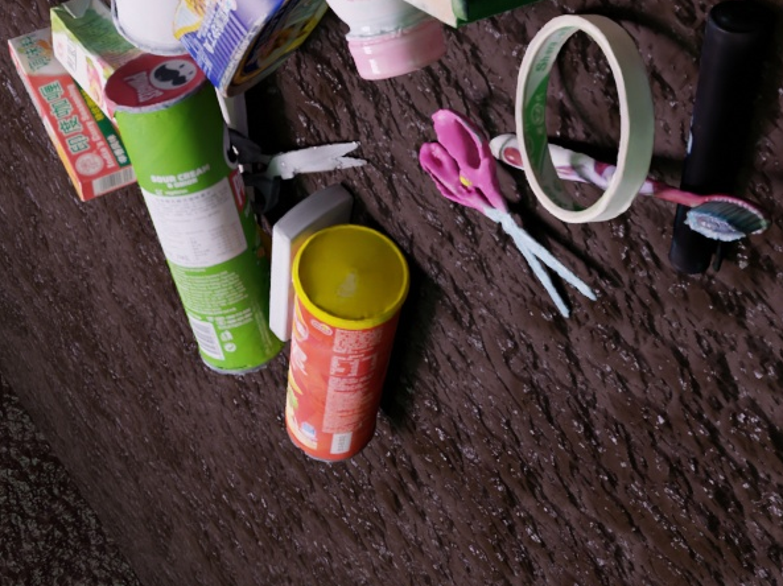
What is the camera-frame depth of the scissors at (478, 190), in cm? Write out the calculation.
Edges: (434, 130), (569, 311)
True size across the view ≈ 11.5 cm
Size in the image = √((569 − 434)² + (311 − 130)²) = 226 px
Focal length ≈ 1210 px
Depth = focal length × true size / size in the image = 1210 × 11.5 / 226 = 61.6 cm
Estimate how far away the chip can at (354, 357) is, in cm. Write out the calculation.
Edges: (352, 224), (342, 460)
True size across the view ≈ 16.0 cm
Size in the image = √((352 − 342)² + (460 − 224)²) = 236 px
Depth = focal length × true size / size in the image = 1210 × 16.0 / 236 = 82.0 cm
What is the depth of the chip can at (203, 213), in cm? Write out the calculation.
Edges: (144, 55), (262, 368)
True size across the view ≈ 22.9 cm
Size in the image = √((262 − 144)² + (368 − 55)²) = 335 px
Depth = focal length × true size / size in the image = 1210 × 22.9 / 335 = 82.7 cm
